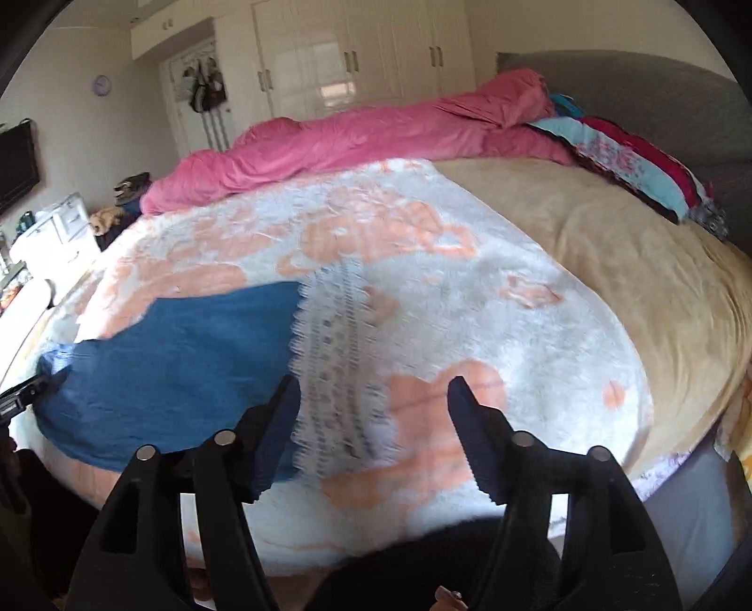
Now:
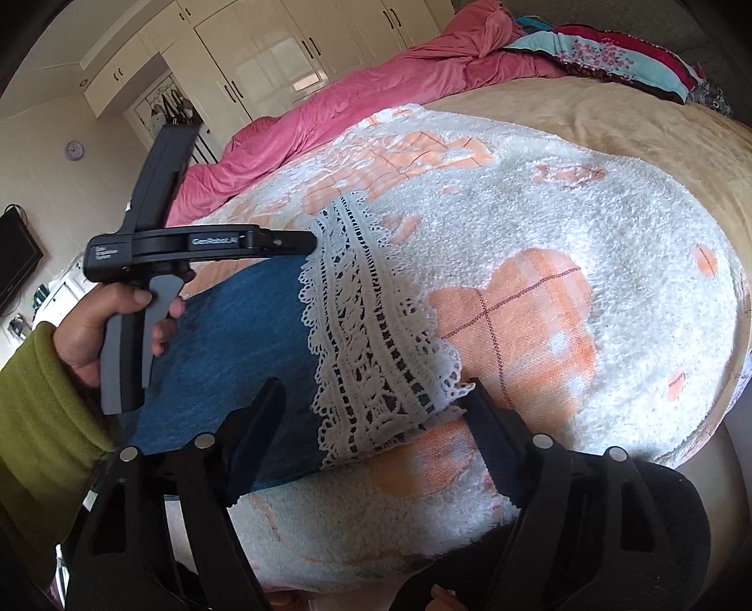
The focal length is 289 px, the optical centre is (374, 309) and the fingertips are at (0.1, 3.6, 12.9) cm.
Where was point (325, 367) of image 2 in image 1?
[305, 407]
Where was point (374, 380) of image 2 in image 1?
[337, 432]
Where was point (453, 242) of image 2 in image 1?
[417, 337]
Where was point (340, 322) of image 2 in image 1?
[320, 381]
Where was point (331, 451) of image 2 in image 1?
[302, 470]
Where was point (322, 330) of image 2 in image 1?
[306, 381]
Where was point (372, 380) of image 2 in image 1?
[336, 432]
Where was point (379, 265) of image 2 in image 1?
[360, 347]
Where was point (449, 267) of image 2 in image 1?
[408, 358]
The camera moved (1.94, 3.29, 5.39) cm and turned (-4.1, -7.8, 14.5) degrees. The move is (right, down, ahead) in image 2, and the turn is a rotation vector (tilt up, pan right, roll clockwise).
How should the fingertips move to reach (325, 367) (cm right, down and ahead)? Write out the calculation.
In image 1: (305, 407)
Lens distortion: small
Without the rotation = (305, 407) rotated by (4.1, 7.8, -14.5) degrees = (369, 392)
Shift in x = 369 - 325 = 44 px
Pixels from centre = 369 - 374 = -5 px
Depth = (focal length * move right - pixels from centre * move ahead) / shift = (289 * 1.94 - (-5) * 5.39) / 44 = (560.66 - (-26.95)) / 44 = 587.61 / 44 = 13.4 cm
Right of the camera = (x - centre x) * depth / focal length = (325 - 374) * 13.4 / 289 = -2.3 cm
Down from the camera = (y - centre y) * depth / focal length = (367 - 309) * 13.4 / 289 = 2.7 cm
From the fingertips = (right, down, depth) - fingertips = (-2.3, 2.7, 13.4) - (0.1, 3.6, 12.9) = (-2.4, -0.9, 0.5) cm
Between the fingers? maybe
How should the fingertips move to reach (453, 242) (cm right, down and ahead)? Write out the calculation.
In image 1: (417, 337)
Lens distortion: small
Without the rotation = (417, 337) rotated by (4.1, 7.8, -14.5) degrees = (461, 300)
Shift in y = 300 - 242 = 58 px
Pixels from centre = 300 - 309 = -9 px
Depth = (focal length * move down - pixels from centre * move ahead) / shift = (289 * 3.29 - (-9) * 5.39) / 58 = (950.81 - (-48.51)) / 58 = 999.32 / 58 = 17.2 cm
Right of the camera ≈ 5.0 cm
Down from the camera ≈ -4.2 cm
From the fingertips = (right, down, depth) - fingertips = (5.0, -4.2, 17.2) - (0.1, 3.6, 12.9) = (4.9, -7.8, 4.3) cm
Between the fingers? no
